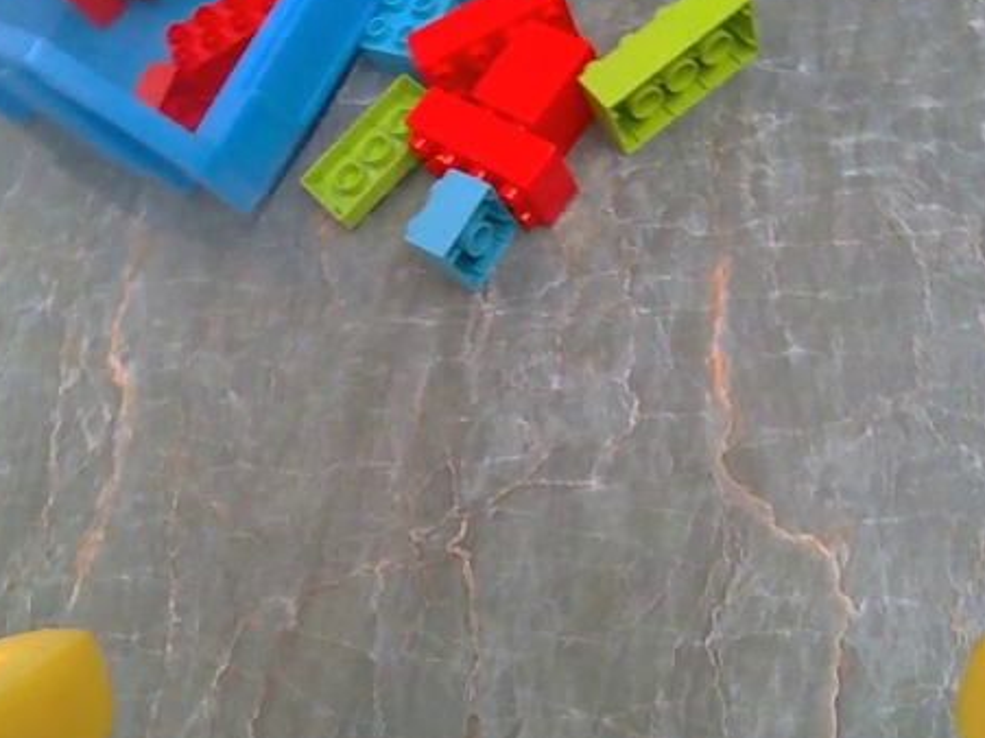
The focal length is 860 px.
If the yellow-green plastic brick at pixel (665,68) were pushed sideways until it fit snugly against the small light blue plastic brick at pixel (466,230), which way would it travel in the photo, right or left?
left
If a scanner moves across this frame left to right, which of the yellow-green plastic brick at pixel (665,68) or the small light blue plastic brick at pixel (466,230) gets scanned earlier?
the small light blue plastic brick
